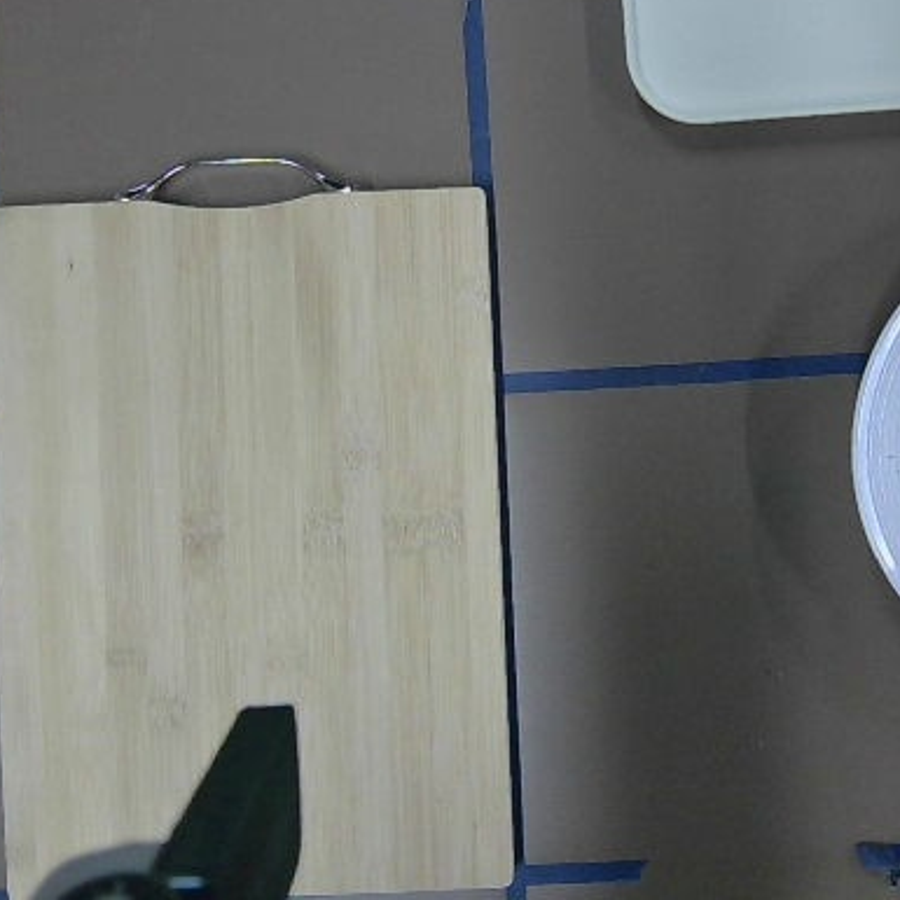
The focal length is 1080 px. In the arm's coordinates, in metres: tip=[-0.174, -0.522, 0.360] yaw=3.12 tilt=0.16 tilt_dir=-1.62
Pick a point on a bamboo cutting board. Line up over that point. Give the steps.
Bamboo cutting board: pixel (244, 403)
Spot straight below the gripper: (565, 494)
Offset right in the image ~ -0.153 m
Offset up in the image ~ 0.048 m
Image right, in the arm's axes = (cos(yaw), sin(yaw)) = (cos(3.12), sin(3.12)) = (-1.000, 0.022)
Image up, in the arm's axes = (-sin(yaw), cos(yaw)) = (-0.022, -1.000)
Move = offset right * image right + offset up * image up = -0.153 * (-1.000, 0.022) + 0.048 * (-0.022, -1.000) = (0.152, -0.051) m
Goal = tip + move = (-0.174, -0.522) + (0.152, -0.051) = (-0.022, -0.573) m
Distance to move = sqrt(0.152**2 + (-0.051)**2) = 0.160 m
Lined up before moving (within 0.02 m)? 0.160 >= 0.02, so no
